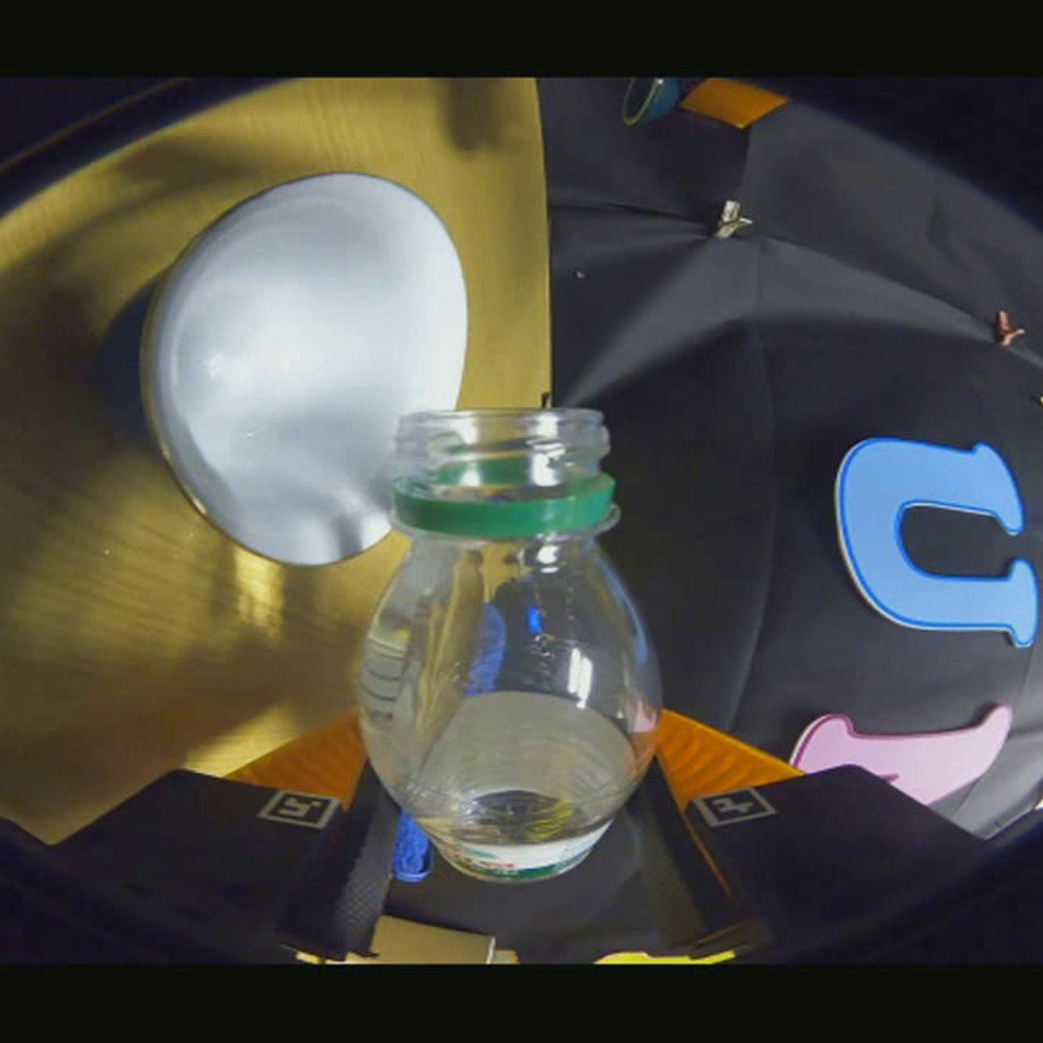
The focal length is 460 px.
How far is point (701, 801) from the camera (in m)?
0.073
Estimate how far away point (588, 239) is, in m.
0.463
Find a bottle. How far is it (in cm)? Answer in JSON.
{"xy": [512, 693], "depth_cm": 8.0}
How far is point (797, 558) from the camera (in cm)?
40.4
